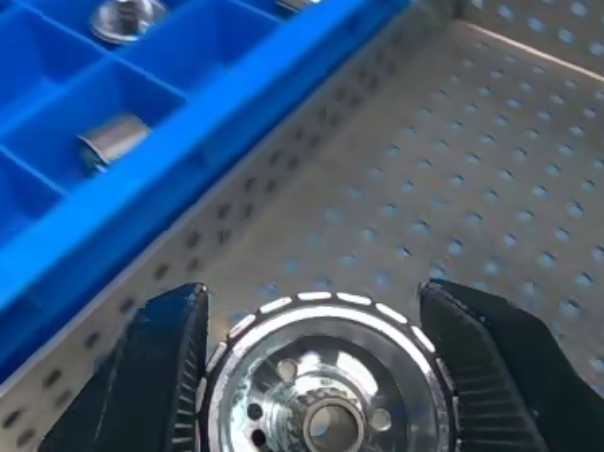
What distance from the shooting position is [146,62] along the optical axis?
0.25 m

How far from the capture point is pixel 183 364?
7.6 centimetres

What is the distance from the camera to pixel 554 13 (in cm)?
31.6

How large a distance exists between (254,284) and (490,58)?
7.05 inches

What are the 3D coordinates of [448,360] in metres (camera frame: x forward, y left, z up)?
(0.090, -0.020, -0.019)

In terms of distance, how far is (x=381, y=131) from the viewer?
29.4 cm

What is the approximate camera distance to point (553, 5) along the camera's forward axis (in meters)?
0.31

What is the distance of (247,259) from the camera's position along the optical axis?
0.798 feet

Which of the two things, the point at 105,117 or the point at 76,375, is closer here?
the point at 76,375

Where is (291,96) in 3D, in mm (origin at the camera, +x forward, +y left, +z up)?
(240, 4, 49)

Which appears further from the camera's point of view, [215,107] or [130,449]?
[215,107]

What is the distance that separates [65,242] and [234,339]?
98 mm

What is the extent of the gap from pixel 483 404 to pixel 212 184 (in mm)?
156

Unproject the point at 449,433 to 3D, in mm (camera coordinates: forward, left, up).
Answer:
(83, -19, -27)

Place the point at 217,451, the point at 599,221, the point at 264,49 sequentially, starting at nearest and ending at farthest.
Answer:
1. the point at 217,451
2. the point at 264,49
3. the point at 599,221

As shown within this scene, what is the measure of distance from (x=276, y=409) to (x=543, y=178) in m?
0.24

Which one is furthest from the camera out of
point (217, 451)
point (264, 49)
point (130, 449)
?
point (264, 49)

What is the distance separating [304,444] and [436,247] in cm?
19.0

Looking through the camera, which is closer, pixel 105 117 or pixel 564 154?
pixel 105 117

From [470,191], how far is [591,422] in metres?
0.23

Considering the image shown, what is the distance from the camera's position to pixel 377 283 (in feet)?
0.81

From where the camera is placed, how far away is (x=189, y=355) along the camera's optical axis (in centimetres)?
8.0

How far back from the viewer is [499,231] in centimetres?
27.7
